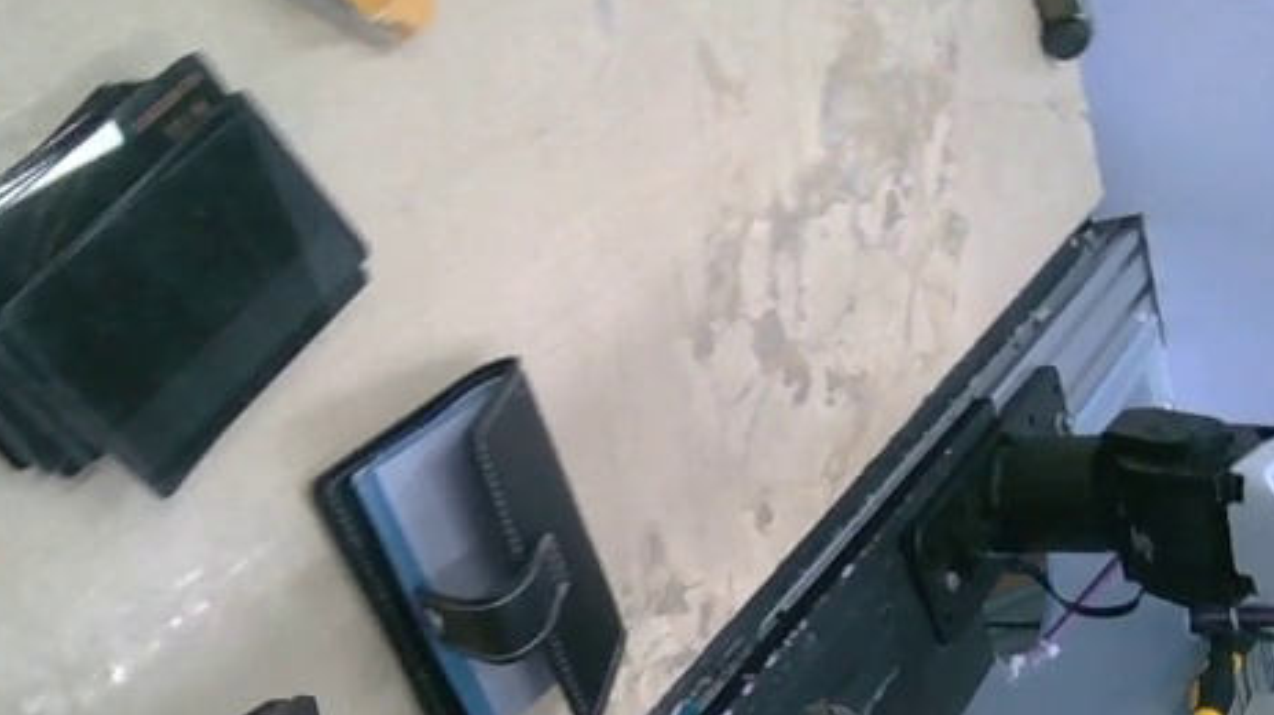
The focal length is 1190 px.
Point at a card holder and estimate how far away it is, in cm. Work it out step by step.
Pixel: (449, 512)
Edge pixels: (409, 416), (546, 691)
Span in the image = √((546 - 409)² + (691 - 416)²) = 307 px
Actual span ≈ 10.1 cm
Distance = focal length × actual span / span in the image = 1190 × 10.1 / 307 = 39.1 cm
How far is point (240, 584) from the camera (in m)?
0.323
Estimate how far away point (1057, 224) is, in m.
0.737
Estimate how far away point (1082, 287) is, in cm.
75.2
